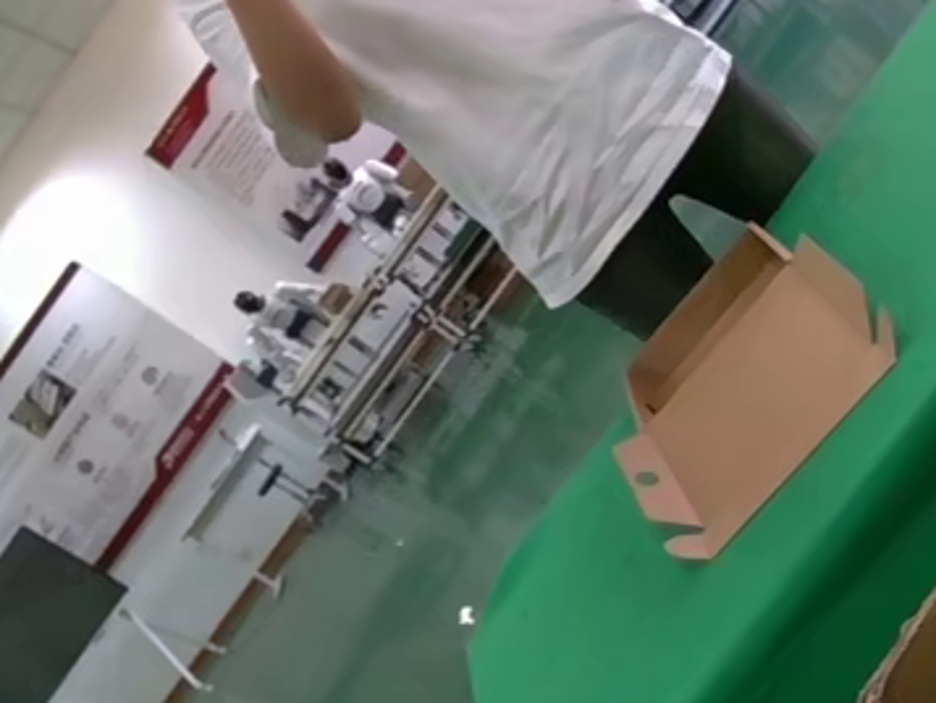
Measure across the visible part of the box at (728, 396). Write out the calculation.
Physical size ≈ 29.3 cm
Opposite edges: (638, 494), (844, 271)
Size in the image = √((844 - 638)² + (494 - 271)²) = 304 px
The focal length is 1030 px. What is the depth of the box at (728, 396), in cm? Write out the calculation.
Depth = focal length · physical size / size in the image = 1030 · 29.3 / 304 = 99.3 cm
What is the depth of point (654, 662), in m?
0.895
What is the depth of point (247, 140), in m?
8.212
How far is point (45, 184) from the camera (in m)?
8.068
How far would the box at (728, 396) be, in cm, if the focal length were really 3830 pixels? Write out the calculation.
Depth = focal length · physical size / size in the image = 3830 · 29.3 / 304 = 369.1 cm
